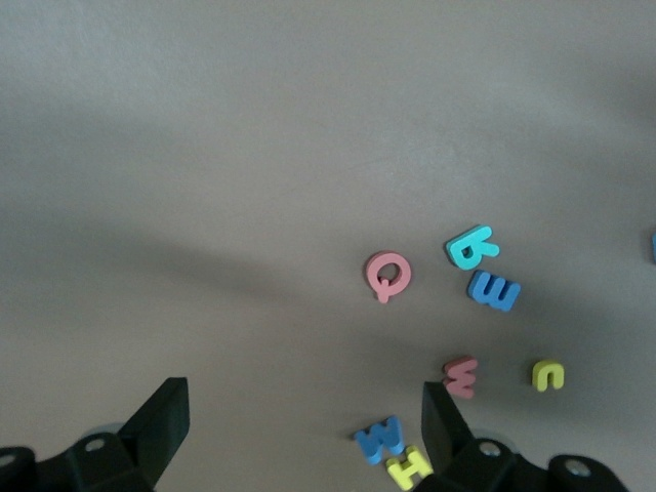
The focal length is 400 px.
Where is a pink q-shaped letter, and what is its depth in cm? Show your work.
Location: (385, 287)
Endpoints: (375, 255), (401, 291)
Size in the image = sqrt((401 - 375)^2 + (291 - 255)^2) = 44 px
True size ≈ 3.4 cm
Distance = focal length * true size / size in the image = 400 * 3.4 / 44 = 30.9 cm
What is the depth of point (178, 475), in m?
0.325
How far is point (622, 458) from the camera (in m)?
0.373
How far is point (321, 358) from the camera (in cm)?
31.3
